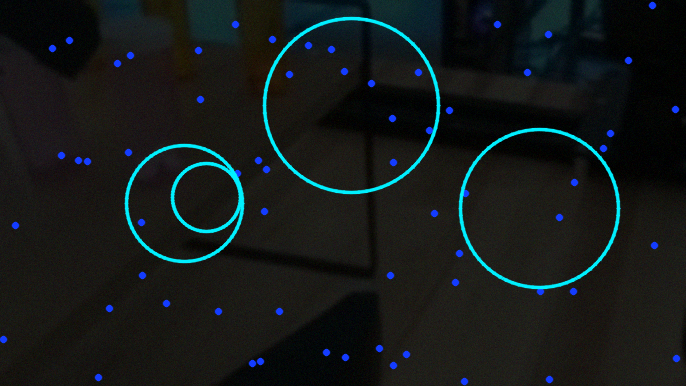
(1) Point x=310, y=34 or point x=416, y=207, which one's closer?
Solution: Point x=416, y=207
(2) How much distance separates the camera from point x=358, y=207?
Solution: 23.5 in
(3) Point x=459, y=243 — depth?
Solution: 21.4 in
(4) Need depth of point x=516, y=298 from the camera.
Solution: 19.1 in
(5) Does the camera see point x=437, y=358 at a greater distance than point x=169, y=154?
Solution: Yep
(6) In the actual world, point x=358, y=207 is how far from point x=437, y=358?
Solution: 7.1 in
